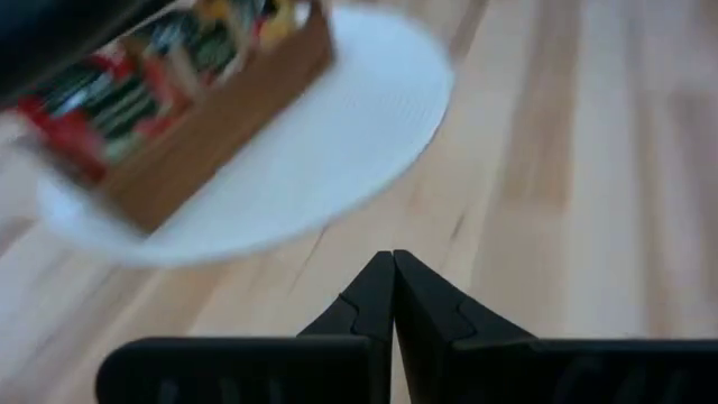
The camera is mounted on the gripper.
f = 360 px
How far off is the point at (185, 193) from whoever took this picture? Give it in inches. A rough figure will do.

10 in

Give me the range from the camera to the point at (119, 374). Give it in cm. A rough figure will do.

3 cm

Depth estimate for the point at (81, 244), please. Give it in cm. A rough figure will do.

27 cm

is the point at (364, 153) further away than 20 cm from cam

yep

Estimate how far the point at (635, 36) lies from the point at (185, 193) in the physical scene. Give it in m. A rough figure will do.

0.37 m

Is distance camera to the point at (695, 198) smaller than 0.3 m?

yep

